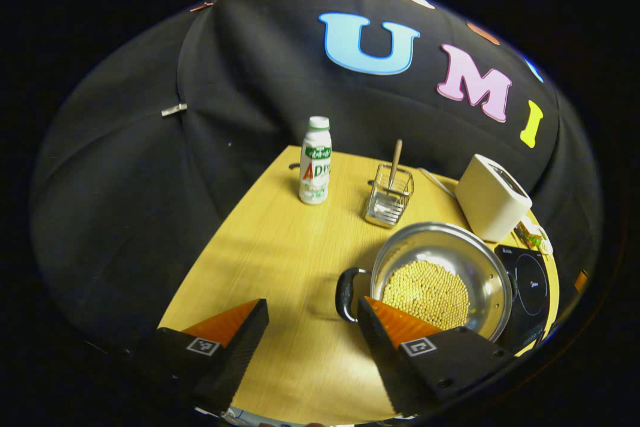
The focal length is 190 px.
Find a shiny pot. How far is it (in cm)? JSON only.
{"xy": [439, 277], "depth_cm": 28.1}
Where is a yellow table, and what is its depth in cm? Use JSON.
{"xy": [266, 247], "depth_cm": 32.2}
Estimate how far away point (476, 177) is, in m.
0.380
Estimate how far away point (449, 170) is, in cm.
66.4
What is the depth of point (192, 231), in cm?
60.0
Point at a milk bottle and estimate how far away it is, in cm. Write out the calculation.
Position in the image: (314, 161)
Opposite edges: (300, 159), (330, 161)
Size in the image = √((330 - 300)² + (161 - 159)²) = 30 px
Actual size ≈ 5.4 cm
Depth = focal length × actual size / size in the image = 190 × 5.4 / 30 = 34.2 cm
